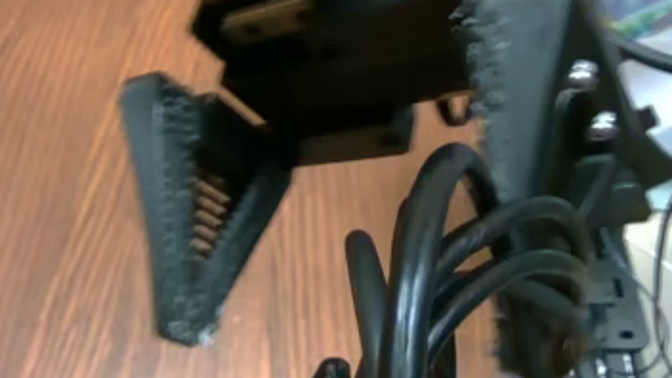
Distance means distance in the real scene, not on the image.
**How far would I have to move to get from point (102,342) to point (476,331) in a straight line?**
26.8 cm

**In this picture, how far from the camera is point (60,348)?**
45.5 cm

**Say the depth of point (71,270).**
49.0 cm

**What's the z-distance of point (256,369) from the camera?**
44.2 cm

